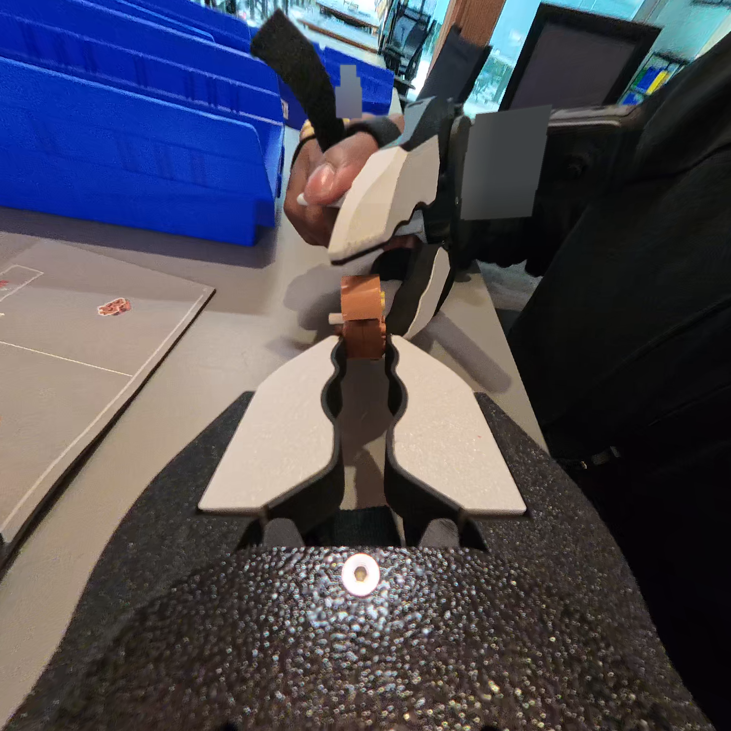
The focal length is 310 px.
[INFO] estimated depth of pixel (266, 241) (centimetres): 30.6
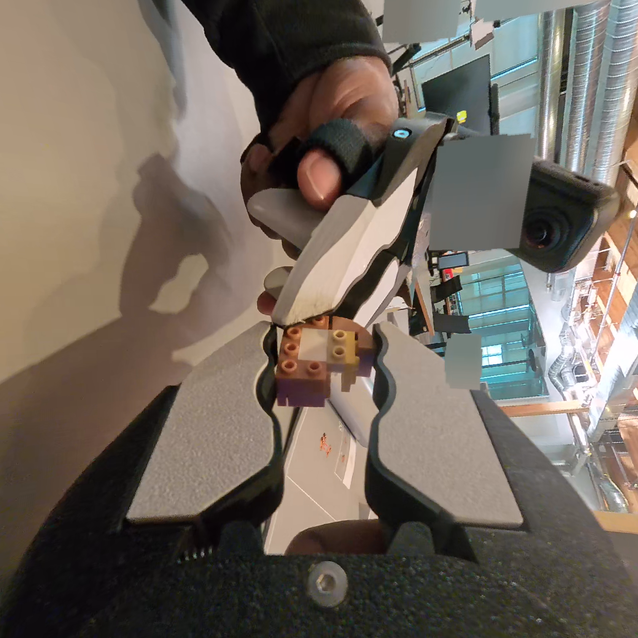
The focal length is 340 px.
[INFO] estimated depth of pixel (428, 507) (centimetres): 6.1
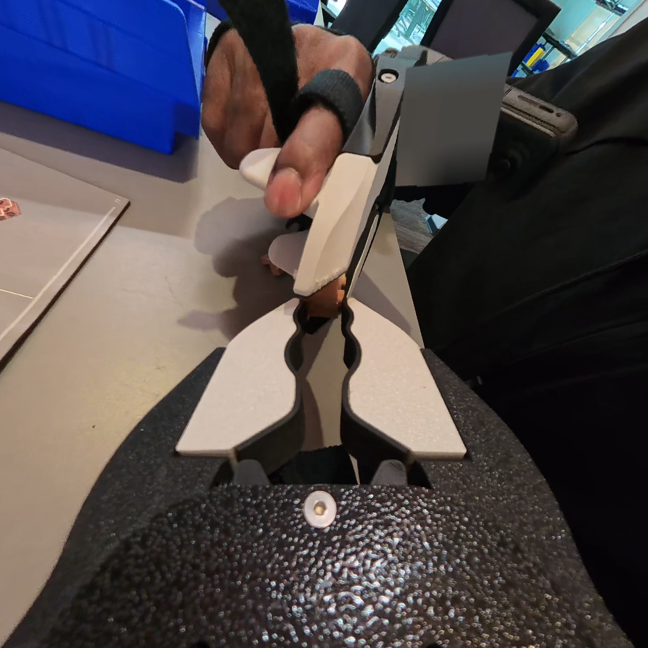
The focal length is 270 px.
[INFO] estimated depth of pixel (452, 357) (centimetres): 29.5
